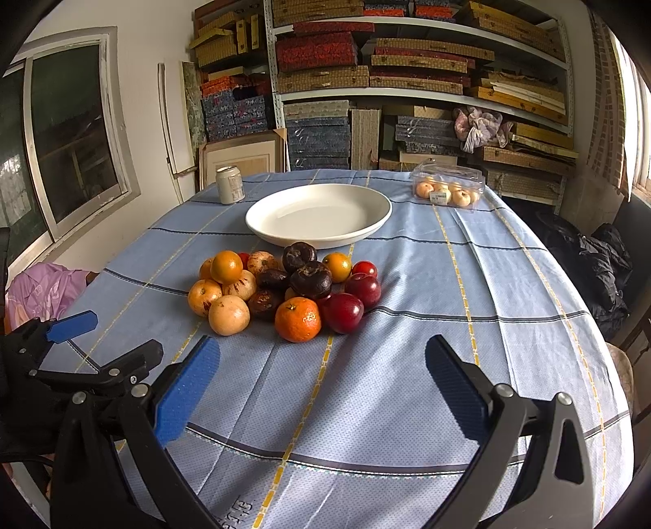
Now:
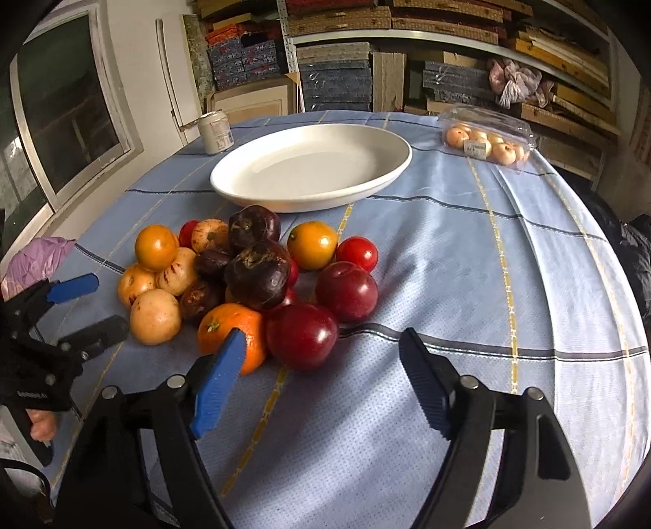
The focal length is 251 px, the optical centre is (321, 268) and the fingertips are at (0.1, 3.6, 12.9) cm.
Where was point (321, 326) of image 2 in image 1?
[355, 305]
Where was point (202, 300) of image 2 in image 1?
[269, 301]
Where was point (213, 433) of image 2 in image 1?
[288, 383]
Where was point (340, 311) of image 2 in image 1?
[362, 298]
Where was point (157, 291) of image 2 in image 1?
[231, 296]
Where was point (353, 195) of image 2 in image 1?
[353, 238]
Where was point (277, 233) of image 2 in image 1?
[316, 258]
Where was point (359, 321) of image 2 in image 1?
[372, 305]
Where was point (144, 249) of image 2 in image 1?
[222, 267]
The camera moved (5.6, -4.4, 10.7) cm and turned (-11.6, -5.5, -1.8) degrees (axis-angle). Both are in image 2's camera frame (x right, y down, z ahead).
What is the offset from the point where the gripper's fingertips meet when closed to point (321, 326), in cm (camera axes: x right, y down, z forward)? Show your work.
In image 1: (355, 305)
Lens distortion: small
Corrected for the turn = (355, 305) rotated by (11.6, 5.5, 1.8) degrees = (379, 256)
Disparity in y = 256 - 326 = -70 px
Pixels from centre = 256 - 268 = -12 px
Depth = (focal length * move down - pixels from centre * move ahead) / disparity = (251 * (-4.4) - (-12) * 10.7) / (-70) = (-1104.4 - (-128.4)) / (-70) = -976 / (-70) = 13.9 cm
Right of the camera = (x - centre x) * depth / focal length = (321 - 321) * 13.9 / 251 = 0.0 cm
Down from the camera = (y - centre y) * depth / focal length = (326 - 268) * 13.9 / 251 = 3.2 cm
Offset = (right, down, depth) - fingertips = (0.0, 3.2, 13.9) - (0.1, 3.6, 12.9) = (-0.1, -0.4, 1.0) cm
Is that point where the fingertips would close? maybe
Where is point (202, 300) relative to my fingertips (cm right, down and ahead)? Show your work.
In image 1: (269, 301)
Lens distortion: too large to triangulate
Depth ~ 16.7 cm
Right of the camera ~ -8.7 cm
Down from the camera ~ 2.4 cm
Offset = (right, down, depth) - fingertips = (-8.7, 2.4, 16.7) - (0.1, 3.6, 12.9) = (-8.8, -1.2, 3.8) cm
Is that point where the fingertips would close? no
